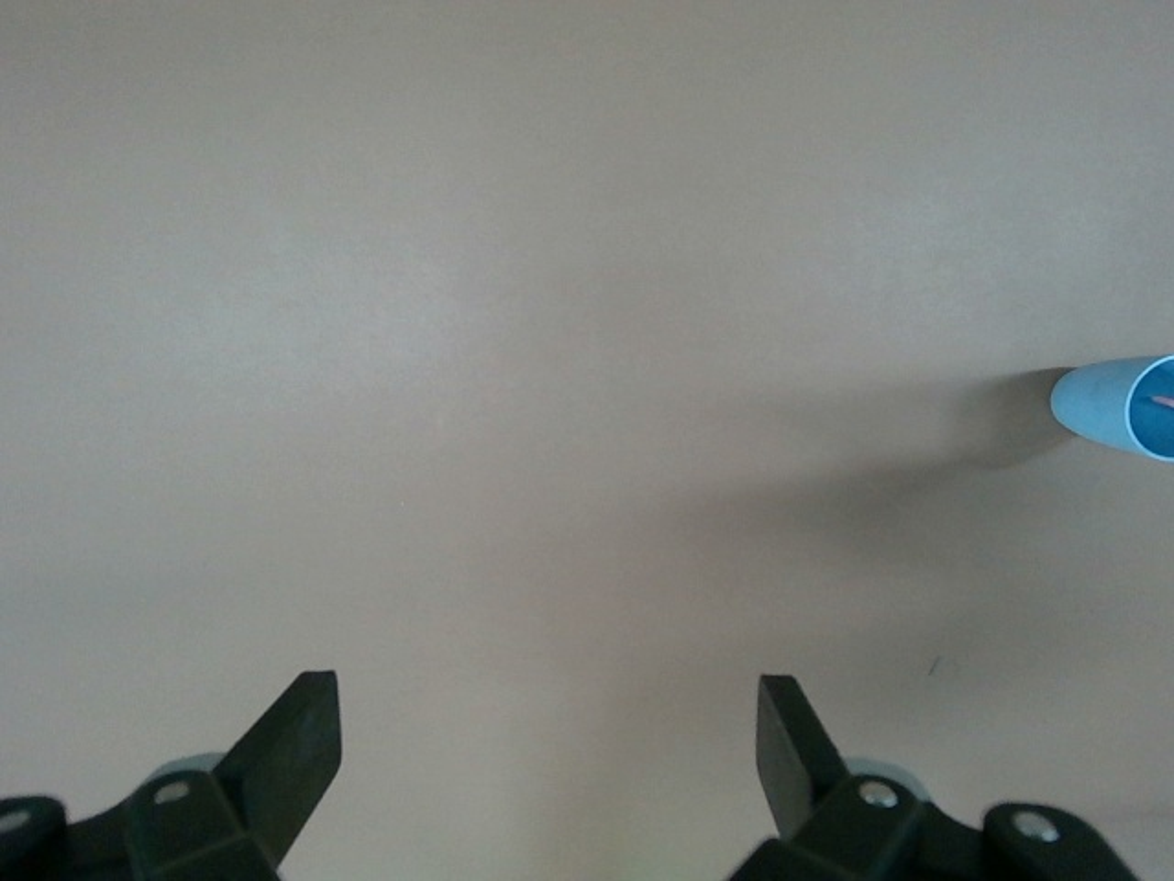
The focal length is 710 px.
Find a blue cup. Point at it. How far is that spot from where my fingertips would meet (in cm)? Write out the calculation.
Where the fingertips would meet: pixel (548, 717), depth ≈ 16.4 cm
Blue cup: pixel (1114, 402), depth ≈ 51.8 cm
Forward = object depth − fingertip depth = 51.8 − 16.4 = 35.4 cm
Right of the fingertips ≈ 39.4 cm
Down from the fingertips ≈ -9.6 cm
Distance = √(forward² + right² + down²) = √(35.4² + 39.4² + (-9.6)²) = 53.8 cm
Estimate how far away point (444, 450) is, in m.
0.610
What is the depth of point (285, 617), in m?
0.628
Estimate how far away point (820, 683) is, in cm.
64.0
